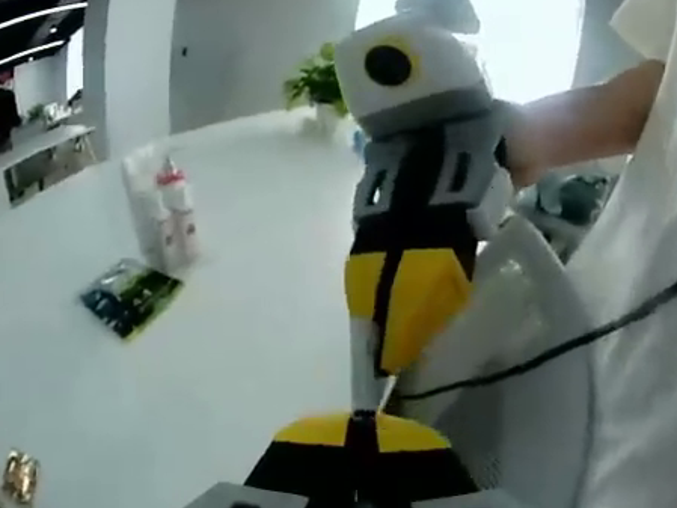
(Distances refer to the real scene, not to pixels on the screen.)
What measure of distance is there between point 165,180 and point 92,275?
19.9 cm

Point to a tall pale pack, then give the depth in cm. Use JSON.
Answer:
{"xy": [143, 204], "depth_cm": 36.8}

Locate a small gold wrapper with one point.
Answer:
(17, 475)

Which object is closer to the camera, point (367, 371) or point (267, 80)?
point (367, 371)

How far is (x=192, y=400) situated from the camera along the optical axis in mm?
267

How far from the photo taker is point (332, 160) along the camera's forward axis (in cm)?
90.5

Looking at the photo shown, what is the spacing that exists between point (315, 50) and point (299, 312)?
2.62 m

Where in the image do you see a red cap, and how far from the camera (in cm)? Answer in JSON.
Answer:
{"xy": [171, 178], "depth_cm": 40.1}

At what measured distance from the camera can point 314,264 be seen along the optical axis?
18.31 inches

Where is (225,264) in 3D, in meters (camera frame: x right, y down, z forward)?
(-0.167, 0.014, 0.451)

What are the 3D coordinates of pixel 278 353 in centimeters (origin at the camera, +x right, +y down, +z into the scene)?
(-6.6, 10.6, 32.8)

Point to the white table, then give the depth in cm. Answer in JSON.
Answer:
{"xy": [246, 374], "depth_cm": 30.1}

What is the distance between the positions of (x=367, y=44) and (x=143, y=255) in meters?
0.43

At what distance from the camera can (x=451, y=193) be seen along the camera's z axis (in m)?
0.13

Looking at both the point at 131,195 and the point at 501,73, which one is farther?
the point at 501,73

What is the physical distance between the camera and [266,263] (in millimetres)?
461

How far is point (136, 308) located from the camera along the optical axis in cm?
35.4

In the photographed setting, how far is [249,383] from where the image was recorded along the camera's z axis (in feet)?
0.96

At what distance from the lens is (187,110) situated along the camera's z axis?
298.6cm

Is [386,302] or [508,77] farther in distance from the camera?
[508,77]

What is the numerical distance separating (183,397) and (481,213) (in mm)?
304
